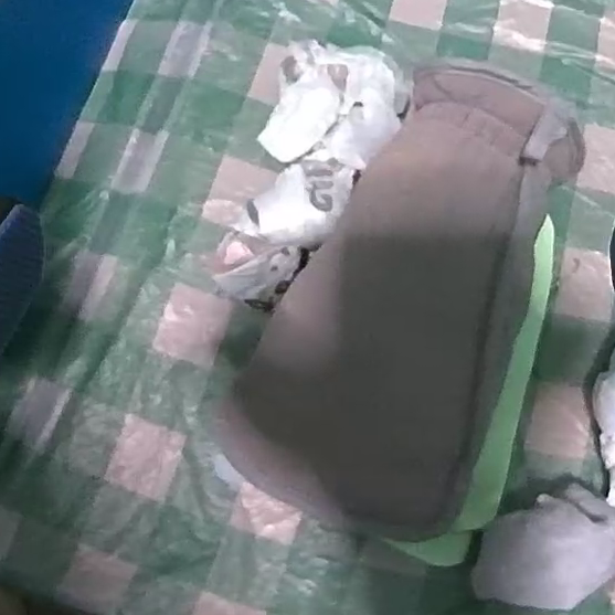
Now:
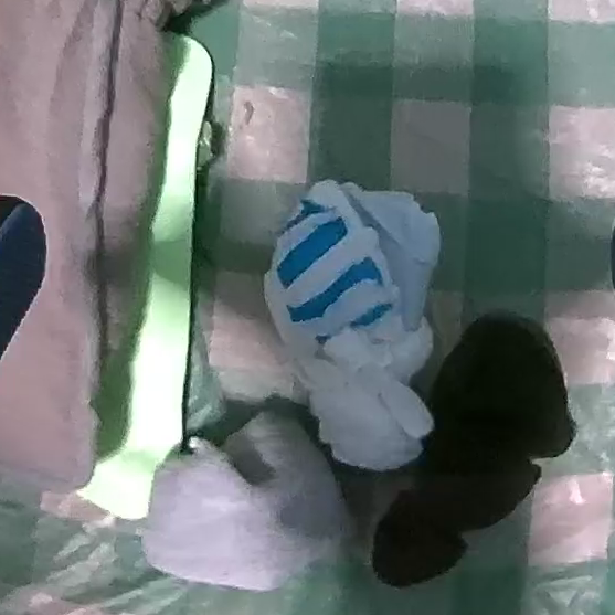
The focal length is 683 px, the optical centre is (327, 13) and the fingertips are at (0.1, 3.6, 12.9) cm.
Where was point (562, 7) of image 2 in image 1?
out of view
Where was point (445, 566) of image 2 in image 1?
out of view
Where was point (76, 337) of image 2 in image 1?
[477, 420]
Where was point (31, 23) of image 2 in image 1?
[471, 184]
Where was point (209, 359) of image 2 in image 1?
[524, 445]
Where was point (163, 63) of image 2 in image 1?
[539, 224]
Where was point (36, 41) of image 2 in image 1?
[475, 198]
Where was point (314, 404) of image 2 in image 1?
out of view
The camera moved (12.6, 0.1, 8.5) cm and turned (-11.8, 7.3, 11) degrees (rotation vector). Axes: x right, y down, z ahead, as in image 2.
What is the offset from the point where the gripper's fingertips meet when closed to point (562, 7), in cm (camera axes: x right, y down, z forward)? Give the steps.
Same point in image 1: out of view, so can't triangulate
Estimated depth ~ 25.5 cm
Right of the camera ~ 9.1 cm
Down from the camera ~ -0.3 cm
Offset = (right, down, depth) - fingertips = (9.1, -0.3, 25.5) - (0.1, 3.6, 12.9) = (9.0, -3.9, 12.6) cm
If I closed now, would that point be between the fingertips? no
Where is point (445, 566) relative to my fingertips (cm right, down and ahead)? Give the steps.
Same point in image 1: out of view, so can't triangulate
Estimated depth ~ 15.0 cm
Right of the camera ~ 3.5 cm
Down from the camera ~ 16.3 cm
Offset = (right, down, depth) - fingertips = (3.5, 16.3, 15.0) - (0.1, 3.6, 12.9) = (3.4, 12.7, 2.1) cm
If I closed now, would that point be between the fingertips? no
